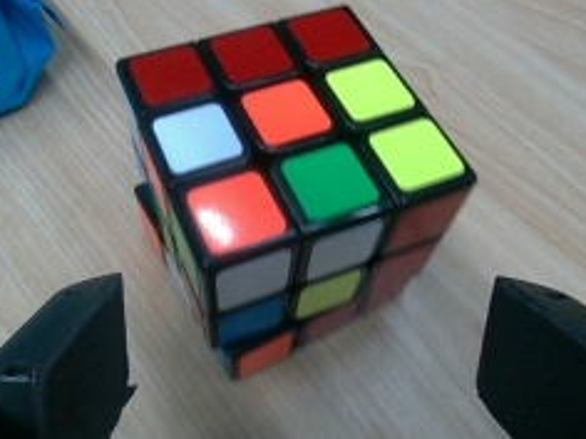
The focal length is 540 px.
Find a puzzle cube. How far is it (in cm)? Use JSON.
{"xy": [304, 189], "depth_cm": 10.1}
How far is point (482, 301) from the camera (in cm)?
15.1
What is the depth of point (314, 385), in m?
0.139
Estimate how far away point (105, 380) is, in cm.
8.7
